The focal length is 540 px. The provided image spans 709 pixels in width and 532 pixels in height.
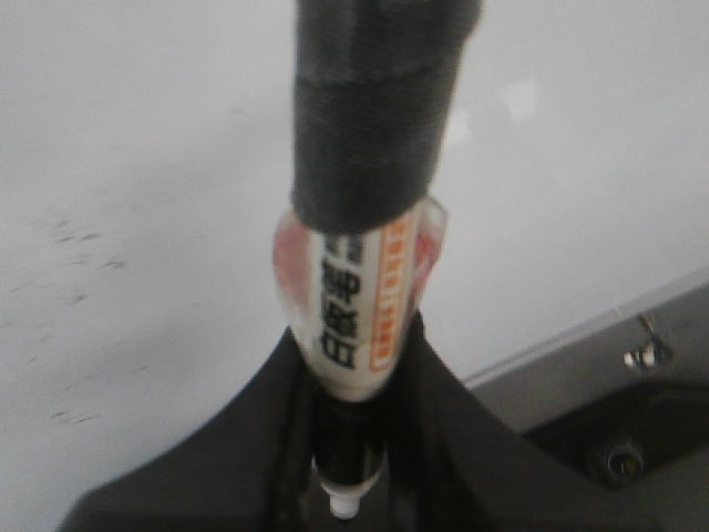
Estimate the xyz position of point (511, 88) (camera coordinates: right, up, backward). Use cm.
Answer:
(6.7, 6.6, -23.6)

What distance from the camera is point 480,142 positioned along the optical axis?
9.88 inches

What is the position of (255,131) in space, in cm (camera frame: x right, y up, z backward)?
(-3.9, 4.2, -20.9)

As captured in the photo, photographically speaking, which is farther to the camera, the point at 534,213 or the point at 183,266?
the point at 534,213

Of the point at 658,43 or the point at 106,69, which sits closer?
the point at 106,69

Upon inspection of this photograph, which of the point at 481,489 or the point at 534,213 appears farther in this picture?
the point at 534,213

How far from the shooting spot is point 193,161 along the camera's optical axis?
0.685ft

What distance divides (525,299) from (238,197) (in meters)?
0.204

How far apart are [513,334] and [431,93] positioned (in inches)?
12.95

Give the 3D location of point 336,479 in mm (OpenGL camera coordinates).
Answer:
(-4, -52, -119)

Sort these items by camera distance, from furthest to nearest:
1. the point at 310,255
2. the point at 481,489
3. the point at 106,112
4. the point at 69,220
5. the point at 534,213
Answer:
the point at 534,213, the point at 69,220, the point at 106,112, the point at 310,255, the point at 481,489

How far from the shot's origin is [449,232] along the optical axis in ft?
0.929

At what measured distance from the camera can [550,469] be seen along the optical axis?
0.068 meters

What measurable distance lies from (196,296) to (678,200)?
279 millimetres

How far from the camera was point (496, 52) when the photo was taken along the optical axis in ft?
0.729

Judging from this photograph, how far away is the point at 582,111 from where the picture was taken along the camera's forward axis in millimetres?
257

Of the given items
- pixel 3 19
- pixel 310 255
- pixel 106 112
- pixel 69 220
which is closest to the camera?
pixel 310 255

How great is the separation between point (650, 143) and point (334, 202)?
267 mm

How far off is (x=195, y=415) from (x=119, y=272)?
118 mm

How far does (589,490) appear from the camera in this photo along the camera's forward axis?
0.207 ft

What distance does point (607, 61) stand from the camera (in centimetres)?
24.2

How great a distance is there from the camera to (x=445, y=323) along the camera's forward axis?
33.3cm
